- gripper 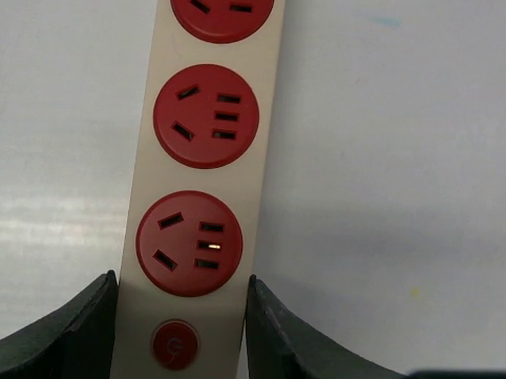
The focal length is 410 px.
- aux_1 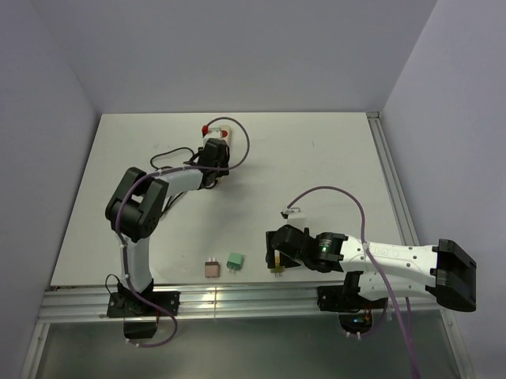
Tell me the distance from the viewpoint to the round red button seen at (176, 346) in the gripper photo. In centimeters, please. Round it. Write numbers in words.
Thirteen centimetres.

